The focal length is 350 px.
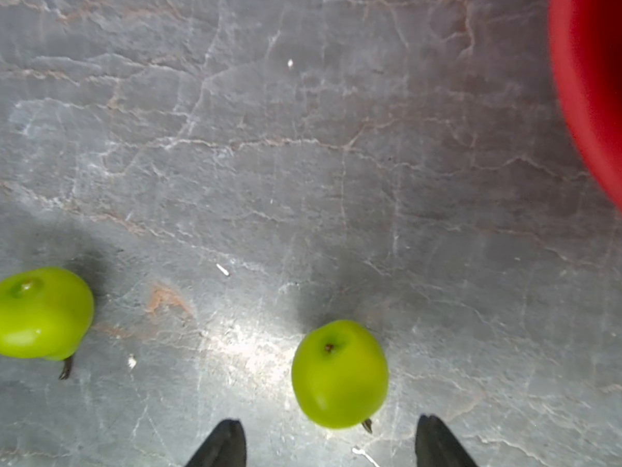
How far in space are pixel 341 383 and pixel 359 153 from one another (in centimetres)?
7.0

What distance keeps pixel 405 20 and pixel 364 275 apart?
8.1 cm

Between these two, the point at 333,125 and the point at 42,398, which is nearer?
the point at 333,125

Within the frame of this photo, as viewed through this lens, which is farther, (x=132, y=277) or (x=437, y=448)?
(x=132, y=277)

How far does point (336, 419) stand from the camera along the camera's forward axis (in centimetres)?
10.8

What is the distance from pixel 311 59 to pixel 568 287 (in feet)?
0.382

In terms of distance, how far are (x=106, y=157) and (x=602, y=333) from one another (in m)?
0.188

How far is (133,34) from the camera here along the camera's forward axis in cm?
12.2

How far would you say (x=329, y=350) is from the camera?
0.357 feet

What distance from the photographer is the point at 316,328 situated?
132 millimetres

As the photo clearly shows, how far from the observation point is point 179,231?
13.2 centimetres

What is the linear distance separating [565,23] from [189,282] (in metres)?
0.129

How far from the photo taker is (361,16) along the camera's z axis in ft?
0.370

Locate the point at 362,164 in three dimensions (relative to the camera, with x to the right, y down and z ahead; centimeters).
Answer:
(1.8, -2.2, 12.0)

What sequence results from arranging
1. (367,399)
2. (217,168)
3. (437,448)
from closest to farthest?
(437,448) < (367,399) < (217,168)

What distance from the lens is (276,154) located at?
123mm

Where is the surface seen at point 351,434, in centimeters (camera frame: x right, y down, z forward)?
(1.6, 7.5, 13.8)

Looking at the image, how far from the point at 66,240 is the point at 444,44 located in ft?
0.493

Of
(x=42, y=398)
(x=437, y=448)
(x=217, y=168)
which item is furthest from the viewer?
(x=42, y=398)

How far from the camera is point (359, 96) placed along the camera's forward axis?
117 mm

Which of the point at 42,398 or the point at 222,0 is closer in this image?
the point at 222,0

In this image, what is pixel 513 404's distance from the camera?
0.128m

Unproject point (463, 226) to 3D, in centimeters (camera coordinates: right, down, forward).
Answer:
(5.4, -0.2, 12.0)
